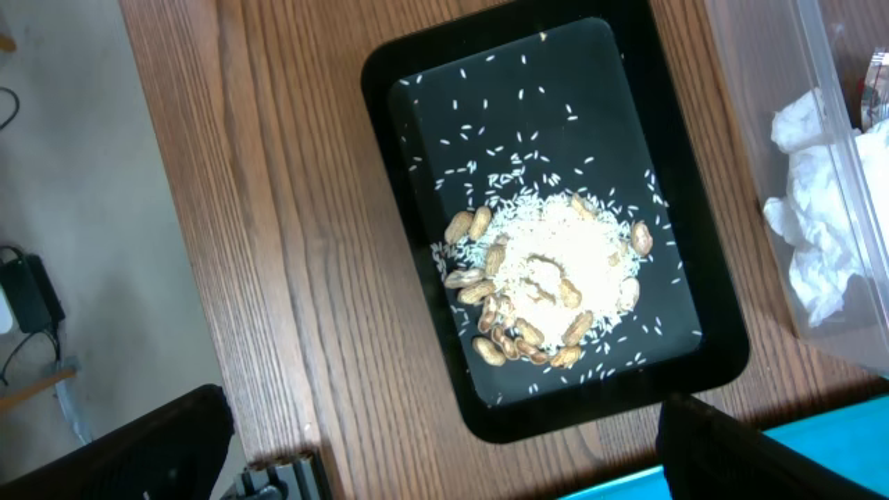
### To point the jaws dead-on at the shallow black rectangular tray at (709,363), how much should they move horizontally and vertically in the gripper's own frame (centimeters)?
18.3 centimeters right and 13.5 centimeters down

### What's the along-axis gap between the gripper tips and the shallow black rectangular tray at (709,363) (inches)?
Around 6.9 inches

